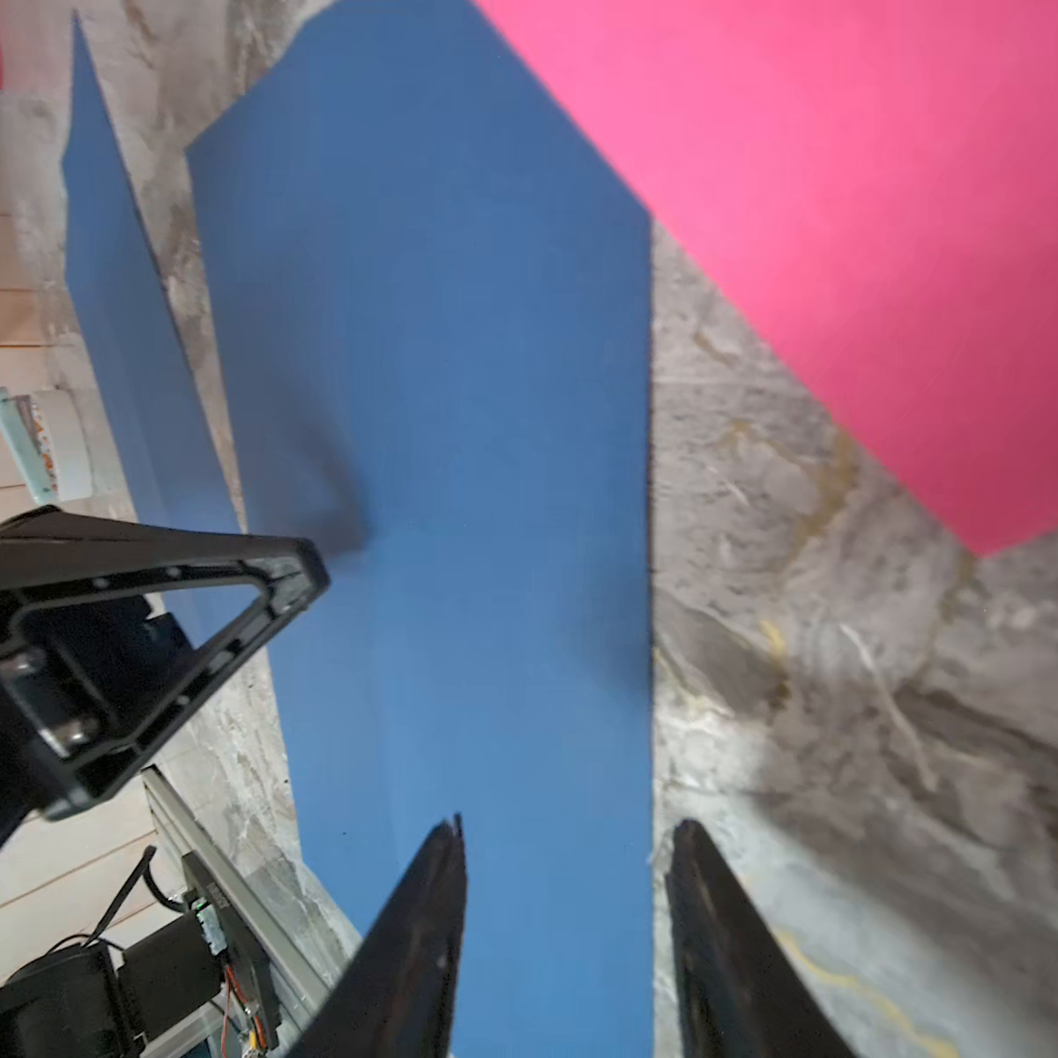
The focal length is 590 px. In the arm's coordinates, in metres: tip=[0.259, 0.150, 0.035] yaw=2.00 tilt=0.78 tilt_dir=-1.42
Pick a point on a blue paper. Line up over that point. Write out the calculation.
Blue paper: at (424, 236)
Spot straight below the gripper: (674, 775)
Gap right in the image: about -0.069 m
Gap up in the image: about 0.097 m
Image right, in the arm's axes = (cos(yaw), sin(yaw)) = (cos(2.00), sin(2.00)) = (-0.416, 0.909)
Image up, in the arm's axes = (-sin(yaw), cos(yaw)) = (-0.909, -0.416)
Move = gap right * image right + gap up * image up = -0.069 * (-0.416, 0.909) + 0.097 * (-0.909, -0.416) = (-0.059, -0.103) m
Target = tip + move = (0.259, 0.150) + (-0.059, -0.103) = (0.200, 0.047) m
Length of the move = sqrt((-0.059)^2 + (-0.103)^2) = 0.119 m
Lined up before the move (within 0.02 m)? 0.119 >= 0.02, so no
